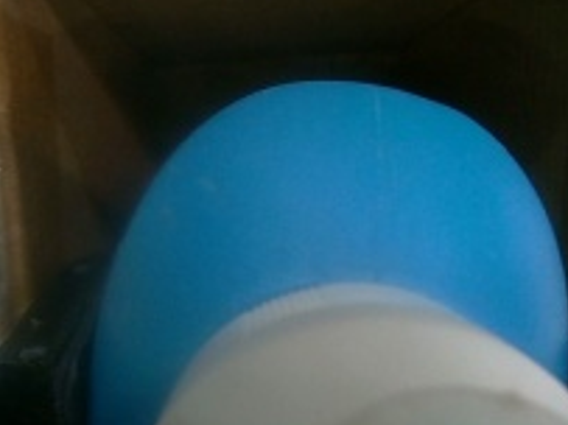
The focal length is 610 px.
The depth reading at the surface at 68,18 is 11.3 cm.
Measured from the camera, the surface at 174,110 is 23.4 cm away.
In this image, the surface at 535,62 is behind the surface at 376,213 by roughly 2.8 cm.
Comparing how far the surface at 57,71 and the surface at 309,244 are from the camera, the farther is the surface at 57,71.
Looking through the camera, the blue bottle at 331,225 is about 7.3 cm away.
